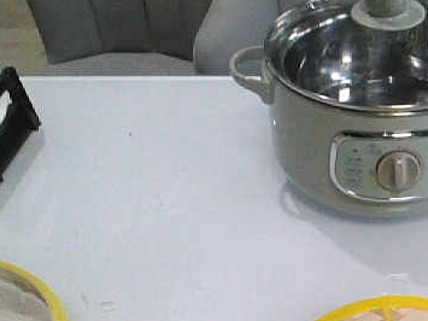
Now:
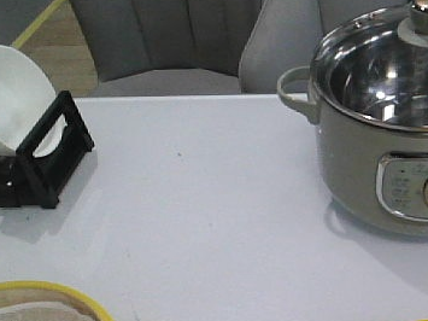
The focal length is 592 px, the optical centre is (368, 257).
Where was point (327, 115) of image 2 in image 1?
[280, 94]
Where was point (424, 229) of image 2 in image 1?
[378, 210]
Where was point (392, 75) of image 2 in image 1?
[347, 59]
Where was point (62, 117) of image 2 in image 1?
[6, 94]
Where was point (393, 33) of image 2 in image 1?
[348, 16]
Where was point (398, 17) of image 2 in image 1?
[352, 0]
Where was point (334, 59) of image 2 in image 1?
[288, 40]
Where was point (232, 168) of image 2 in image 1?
[184, 149]
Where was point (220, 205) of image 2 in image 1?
[171, 186]
